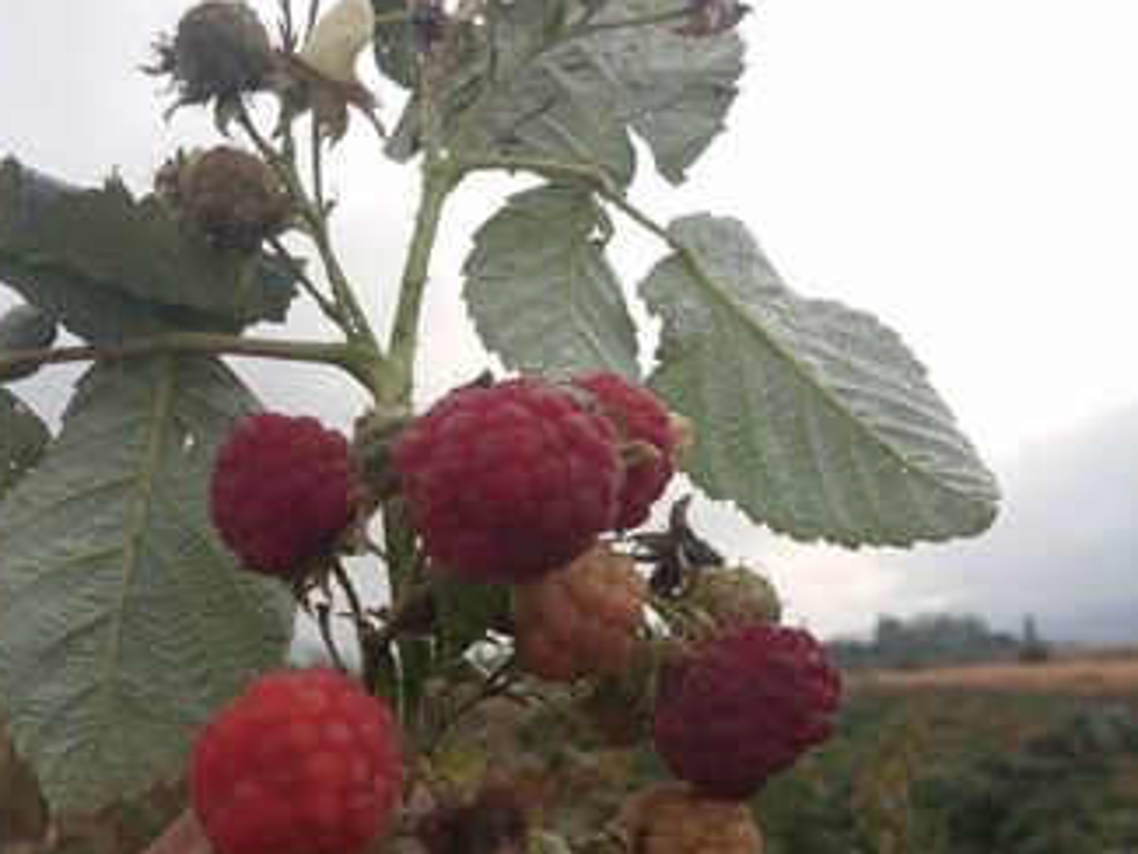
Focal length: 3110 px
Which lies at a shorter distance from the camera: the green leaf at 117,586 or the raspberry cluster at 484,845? The raspberry cluster
